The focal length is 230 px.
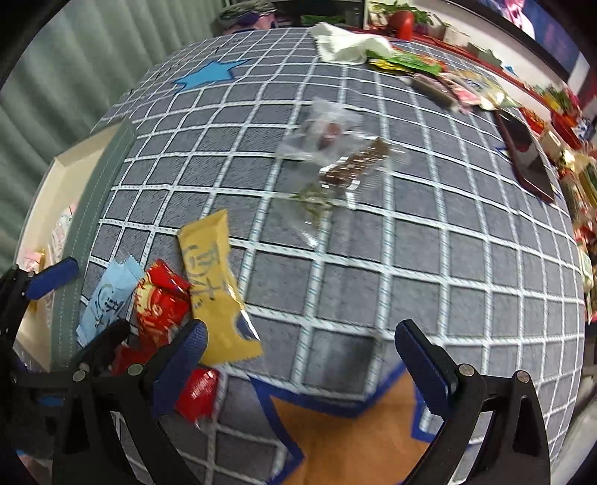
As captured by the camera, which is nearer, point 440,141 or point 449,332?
point 449,332

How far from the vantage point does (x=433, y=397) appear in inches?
2.51

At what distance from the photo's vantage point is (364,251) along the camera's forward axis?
13.8cm

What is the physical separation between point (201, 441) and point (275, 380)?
0.070 m

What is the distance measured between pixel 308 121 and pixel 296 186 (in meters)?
0.055

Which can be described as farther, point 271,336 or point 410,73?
point 410,73

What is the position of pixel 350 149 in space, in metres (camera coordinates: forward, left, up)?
(0.148, -0.035, 0.075)

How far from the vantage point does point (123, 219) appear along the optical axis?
162 millimetres

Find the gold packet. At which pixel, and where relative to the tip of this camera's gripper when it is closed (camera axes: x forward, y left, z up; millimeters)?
(214, 283), offset (-6, 49, 20)

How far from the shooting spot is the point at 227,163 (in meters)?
0.172

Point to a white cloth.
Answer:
(343,43)

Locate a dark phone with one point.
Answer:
[526,156]

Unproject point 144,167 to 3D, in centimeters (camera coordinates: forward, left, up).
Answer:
(18.2, 15.8, 8.9)

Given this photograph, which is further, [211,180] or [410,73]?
[410,73]

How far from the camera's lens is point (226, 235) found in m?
0.140

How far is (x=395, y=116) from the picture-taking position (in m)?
0.185

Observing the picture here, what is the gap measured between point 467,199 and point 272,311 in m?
0.173

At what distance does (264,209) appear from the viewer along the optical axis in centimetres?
15.3

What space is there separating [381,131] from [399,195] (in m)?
0.073

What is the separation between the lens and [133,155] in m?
0.193
